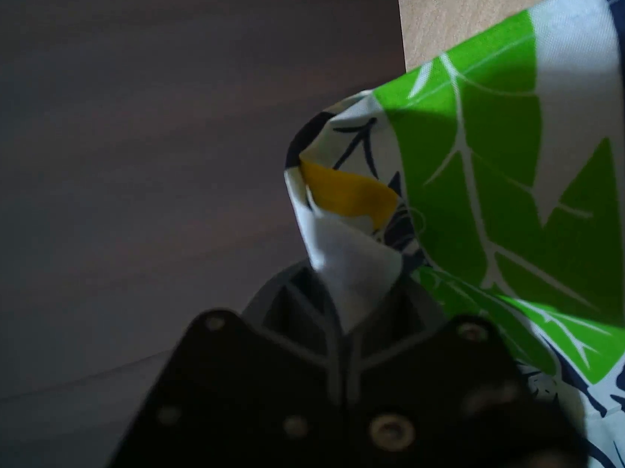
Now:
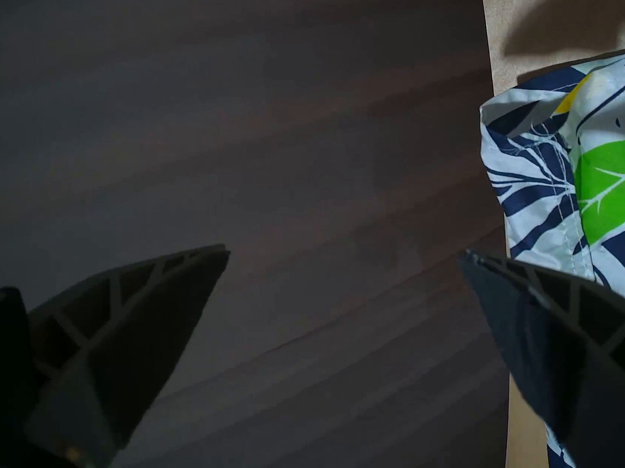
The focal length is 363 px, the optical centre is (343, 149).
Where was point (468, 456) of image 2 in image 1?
hidden
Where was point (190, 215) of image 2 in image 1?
[160, 189]
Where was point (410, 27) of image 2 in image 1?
[391, 15]
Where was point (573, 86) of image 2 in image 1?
moved
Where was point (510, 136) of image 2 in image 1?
moved
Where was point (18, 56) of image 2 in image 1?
[0, 29]
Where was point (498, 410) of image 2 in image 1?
hidden
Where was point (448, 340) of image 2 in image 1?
hidden
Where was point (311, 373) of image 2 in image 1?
hidden
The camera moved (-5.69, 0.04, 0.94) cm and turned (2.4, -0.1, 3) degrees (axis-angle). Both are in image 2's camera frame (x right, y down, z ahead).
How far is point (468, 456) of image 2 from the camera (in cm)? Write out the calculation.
Same point in image 1: hidden, so can't triangulate
Depth ≈ 114.2 cm
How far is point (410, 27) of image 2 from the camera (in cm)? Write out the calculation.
Same point in image 1: (391, 15)
Lens distortion: small
Without the rotation = (391, 15) rotated by (-2.4, 0.1, -3) degrees = (384, 30)
Shift in x = 384 - 410 = -26 px
Pixels from centre = 384 - 343 = 41 px
Depth = (focal length × move right - pixels from centre × move ahead) / shift = (363 × (-5.69) - 41 × 0.94) / (-26) = (-2065.47 - 38.54) / (-26) = -2104.01 / (-26) = 80.9 cm
